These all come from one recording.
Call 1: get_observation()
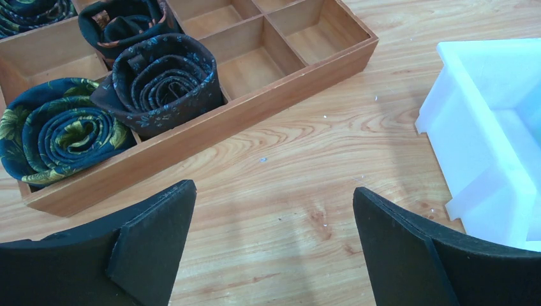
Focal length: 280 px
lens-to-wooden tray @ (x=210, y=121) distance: 24 cm
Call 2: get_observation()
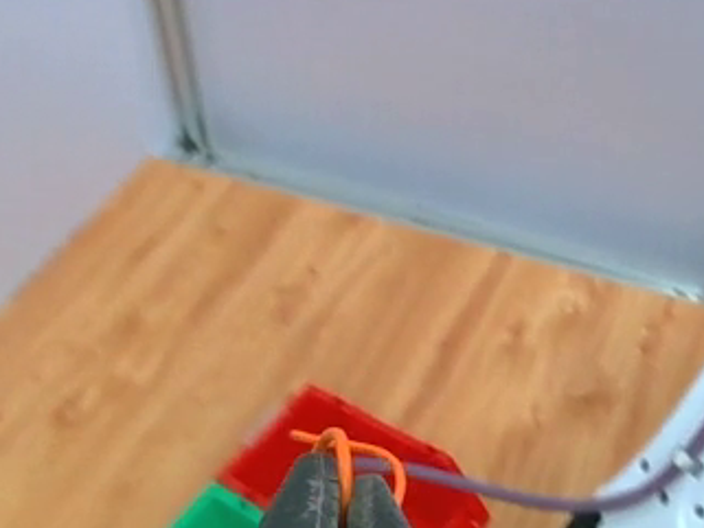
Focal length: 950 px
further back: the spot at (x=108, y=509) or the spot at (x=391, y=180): the spot at (x=391, y=180)
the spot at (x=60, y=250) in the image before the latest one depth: 6 cm
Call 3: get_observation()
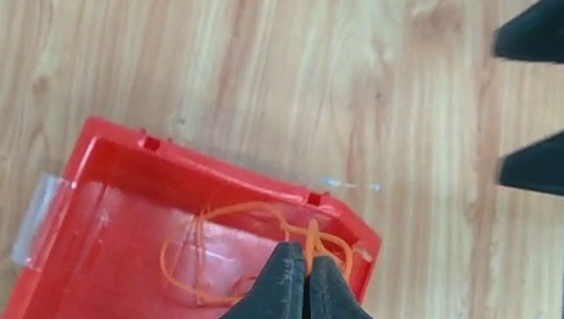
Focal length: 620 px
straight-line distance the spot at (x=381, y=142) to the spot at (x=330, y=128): 4 cm
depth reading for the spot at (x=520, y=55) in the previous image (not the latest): 95 cm
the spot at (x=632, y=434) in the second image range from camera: 82 cm
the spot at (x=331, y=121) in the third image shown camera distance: 42 cm
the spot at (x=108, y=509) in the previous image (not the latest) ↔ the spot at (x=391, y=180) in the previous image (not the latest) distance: 52 cm
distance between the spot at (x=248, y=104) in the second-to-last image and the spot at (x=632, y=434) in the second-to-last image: 60 cm
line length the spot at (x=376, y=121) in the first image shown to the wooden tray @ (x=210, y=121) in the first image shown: 17 cm
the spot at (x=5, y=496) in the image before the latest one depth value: 81 cm
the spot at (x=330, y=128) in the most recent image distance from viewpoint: 42 cm
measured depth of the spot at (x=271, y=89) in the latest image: 42 cm
